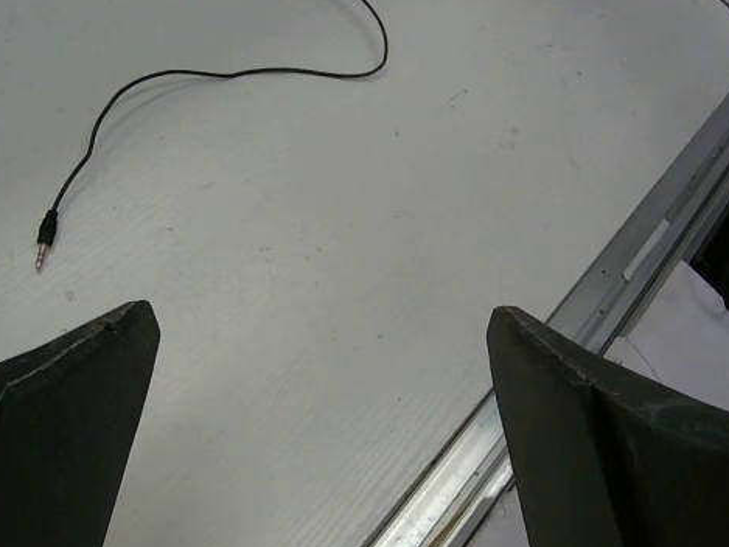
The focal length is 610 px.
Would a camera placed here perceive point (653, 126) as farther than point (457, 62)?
Yes

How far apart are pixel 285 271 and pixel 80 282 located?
115mm

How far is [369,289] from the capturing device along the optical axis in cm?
37.9

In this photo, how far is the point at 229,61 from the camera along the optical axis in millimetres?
412

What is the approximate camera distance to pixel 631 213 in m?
0.47

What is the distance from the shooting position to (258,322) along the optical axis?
35.0 cm

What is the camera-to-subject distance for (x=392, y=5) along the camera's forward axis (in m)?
0.48

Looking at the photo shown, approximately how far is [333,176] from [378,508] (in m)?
0.20

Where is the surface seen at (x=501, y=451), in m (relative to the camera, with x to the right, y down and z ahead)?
(0.080, 0.104, 0.365)

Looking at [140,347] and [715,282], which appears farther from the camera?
[715,282]

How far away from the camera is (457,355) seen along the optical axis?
0.38 metres

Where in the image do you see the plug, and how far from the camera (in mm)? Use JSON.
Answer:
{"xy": [45, 236], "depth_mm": 329}

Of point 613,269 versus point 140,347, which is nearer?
point 140,347

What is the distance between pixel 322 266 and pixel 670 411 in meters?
0.30

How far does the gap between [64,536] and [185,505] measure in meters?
0.22

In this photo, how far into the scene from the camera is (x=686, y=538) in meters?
0.07

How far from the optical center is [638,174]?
48.7 centimetres

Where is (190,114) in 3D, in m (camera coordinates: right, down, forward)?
(-0.113, -0.103, 0.388)
